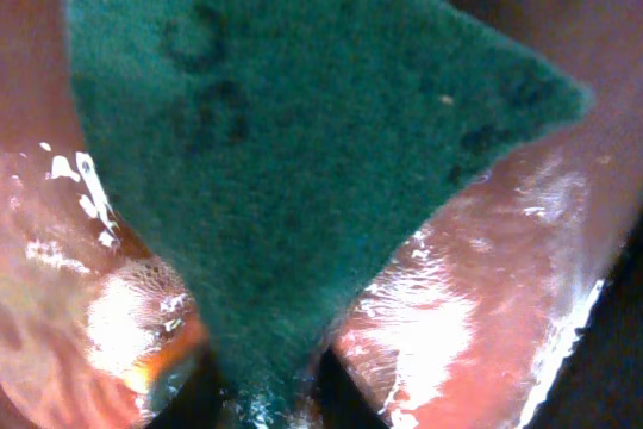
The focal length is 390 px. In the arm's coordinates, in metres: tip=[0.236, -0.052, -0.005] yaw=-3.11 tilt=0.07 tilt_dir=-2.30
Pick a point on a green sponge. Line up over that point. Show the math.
Green sponge: pixel (291, 155)
Spot straight below the gripper: (265, 352)
Error right in the image ≈ 0.005 m
Error up in the image ≈ 0.049 m
Image right, in the arm's axes = (cos(yaw), sin(yaw)) = (cos(-3.11), sin(-3.11)) = (-1.000, -0.032)
Image up, in the arm's axes = (-sin(yaw), cos(yaw)) = (0.032, -1.000)
Move = error right · image right + error up · image up = 0.005 · (-1.000, -0.032) + 0.049 · (0.032, -1.000) = (-0.003, -0.049) m
New position = tip + move = (0.236, -0.052) + (-0.003, -0.049) = (0.233, -0.101) m
Distance to move = √((-0.003)² + (-0.049)²) = 0.049 m
Lined up before the move (within 0.02 m)? 0.049 ≥ 0.02, so no
